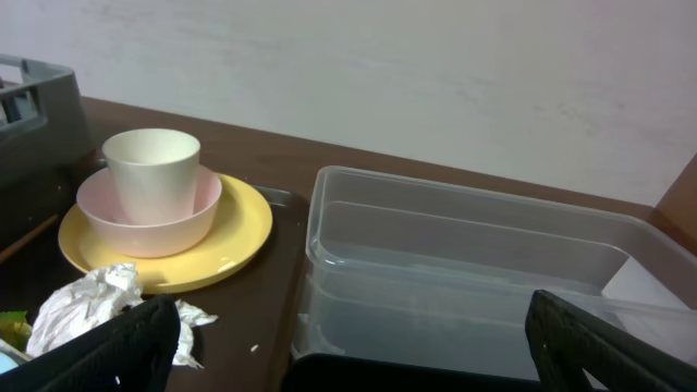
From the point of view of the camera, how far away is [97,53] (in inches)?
22.14

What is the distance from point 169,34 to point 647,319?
0.65 meters

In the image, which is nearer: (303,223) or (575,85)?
(303,223)

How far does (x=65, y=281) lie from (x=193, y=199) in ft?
0.38

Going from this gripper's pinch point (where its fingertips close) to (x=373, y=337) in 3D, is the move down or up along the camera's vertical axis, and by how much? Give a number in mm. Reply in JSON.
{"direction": "down", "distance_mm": 79}

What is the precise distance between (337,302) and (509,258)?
21.8 centimetres

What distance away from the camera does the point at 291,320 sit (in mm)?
286

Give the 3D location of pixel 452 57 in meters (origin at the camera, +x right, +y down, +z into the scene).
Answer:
(0.158, -0.203, 0.519)

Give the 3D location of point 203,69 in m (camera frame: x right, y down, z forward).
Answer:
(-0.227, -0.200, 0.561)

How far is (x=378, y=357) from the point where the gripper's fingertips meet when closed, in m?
0.20

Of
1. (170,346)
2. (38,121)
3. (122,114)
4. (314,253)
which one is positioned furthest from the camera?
(122,114)

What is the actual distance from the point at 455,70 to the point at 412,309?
0.40 m

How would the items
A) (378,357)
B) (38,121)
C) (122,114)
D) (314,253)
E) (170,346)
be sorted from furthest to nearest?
1. (122,114)
2. (38,121)
3. (378,357)
4. (314,253)
5. (170,346)

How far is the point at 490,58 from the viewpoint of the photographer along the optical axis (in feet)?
1.69

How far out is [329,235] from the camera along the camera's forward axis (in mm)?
363

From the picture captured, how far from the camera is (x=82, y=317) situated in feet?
0.71

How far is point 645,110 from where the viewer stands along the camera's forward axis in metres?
0.53

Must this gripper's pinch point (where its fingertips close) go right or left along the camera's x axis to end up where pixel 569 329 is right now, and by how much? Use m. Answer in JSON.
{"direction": "right", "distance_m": 0.050}

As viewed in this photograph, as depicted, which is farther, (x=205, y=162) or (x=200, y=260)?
(x=205, y=162)

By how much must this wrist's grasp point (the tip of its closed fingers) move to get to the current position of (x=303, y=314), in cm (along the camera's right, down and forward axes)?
(-3.4, 6.3, 19.5)

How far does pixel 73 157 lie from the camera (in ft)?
1.40

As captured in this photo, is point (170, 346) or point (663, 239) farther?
point (663, 239)

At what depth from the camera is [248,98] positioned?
57.8 centimetres

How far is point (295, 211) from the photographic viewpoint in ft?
1.36

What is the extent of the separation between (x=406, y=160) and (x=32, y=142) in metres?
0.49

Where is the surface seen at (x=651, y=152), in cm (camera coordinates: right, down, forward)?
(49.6, -6.7, 56.6)

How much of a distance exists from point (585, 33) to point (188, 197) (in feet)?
1.82
